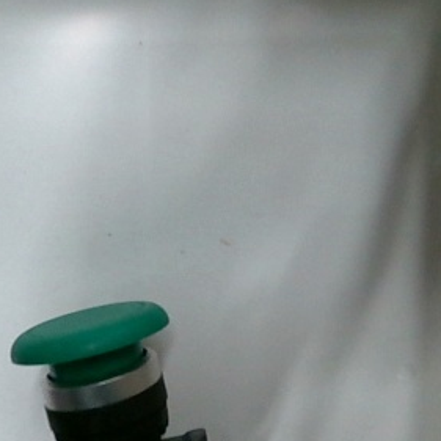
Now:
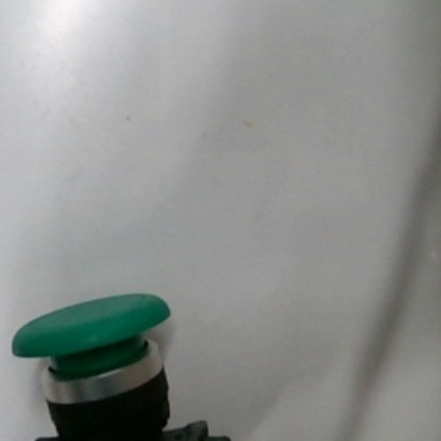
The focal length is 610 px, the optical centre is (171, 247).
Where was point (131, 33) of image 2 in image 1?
[116, 148]
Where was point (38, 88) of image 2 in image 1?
[25, 197]
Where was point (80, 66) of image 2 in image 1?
[67, 178]
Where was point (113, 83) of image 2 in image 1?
[98, 195]
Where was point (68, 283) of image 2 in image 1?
hidden
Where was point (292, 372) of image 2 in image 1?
out of view
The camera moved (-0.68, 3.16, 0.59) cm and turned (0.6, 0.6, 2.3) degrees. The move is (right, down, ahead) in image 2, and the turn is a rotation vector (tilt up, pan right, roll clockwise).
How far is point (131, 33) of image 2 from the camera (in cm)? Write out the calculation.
Same point in image 1: (116, 148)
Lens distortion: small
Without the rotation = (116, 148) rotated by (-0.6, -0.6, -2.3) degrees = (106, 157)
Shift in y = 157 − 33 = 124 px
Pixels from centre = 157 − 247 = -90 px
Depth = (focal length × move down − pixels from centre × move ahead) ÷ shift = (610 × 3.16 − (-90) × 0.59) ÷ 124 = (1927.6 − (-53.1)) ÷ 124 = 1980.7 ÷ 124 = 16.0 cm
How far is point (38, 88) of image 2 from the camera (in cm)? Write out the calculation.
Same point in image 1: (25, 197)
Lens distortion: small
Without the rotation = (25, 197) rotated by (-0.6, -0.6, -2.3) degrees = (17, 209)
Shift in y = 209 − 88 = 121 px
Pixels from centre = 209 − 247 = -38 px
Depth = (focal length × move down − pixels from centre × move ahead) ÷ shift = (610 × 3.16 − (-38) × 0.59) ÷ 121 = (1927.6 − (-22.42)) ÷ 121 = 1950.02 ÷ 121 = 16.1 cm
